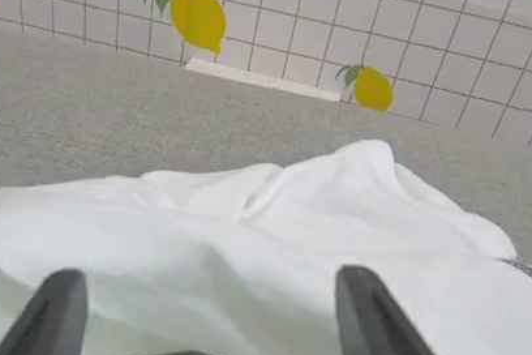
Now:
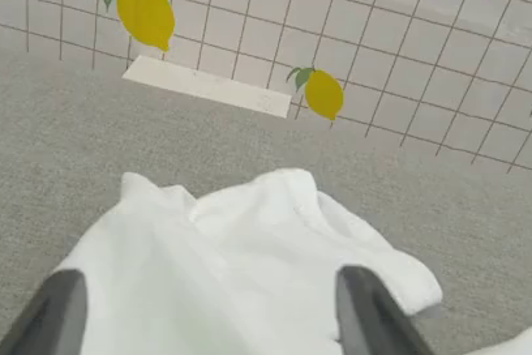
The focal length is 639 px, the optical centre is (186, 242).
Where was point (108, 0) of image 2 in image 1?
[162, 6]
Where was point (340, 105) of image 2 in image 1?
[390, 101]
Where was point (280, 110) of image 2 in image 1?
[337, 103]
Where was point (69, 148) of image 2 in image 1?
[160, 129]
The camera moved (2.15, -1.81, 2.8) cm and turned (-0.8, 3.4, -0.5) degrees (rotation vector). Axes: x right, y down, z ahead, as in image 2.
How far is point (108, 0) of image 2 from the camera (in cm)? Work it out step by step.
Match in image 1: (162, 6)
Lens distortion: small
Corrected for the turn = (162, 6) rotated by (0.8, -3.4, 0.5) degrees = (126, -6)
Shift in x = 126 - 108 = 18 px
Pixels from centre = 126 - 186 = -60 px
Depth = (focal length * move right - pixels from centre * move ahead) / shift = (639 * 2.15 - (-60) * 2.8) / 18 = (1373.85 - (-168)) / 18 = 1541.85 / 18 = 85.7 cm
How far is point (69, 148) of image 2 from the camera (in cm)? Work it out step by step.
Match in image 1: (160, 129)
Lens distortion: small
Corrected for the turn = (160, 129) rotated by (0.8, -3.4, 0.5) degrees = (123, 119)
Shift in x = 123 - 69 = 54 px
Pixels from centre = 123 - 186 = -63 px
Depth = (focal length * move right - pixels from centre * move ahead) / shift = (639 * 2.15 - (-63) * 2.8) / 54 = (1373.85 - (-176.4)) / 54 = 1550.25 / 54 = 28.7 cm
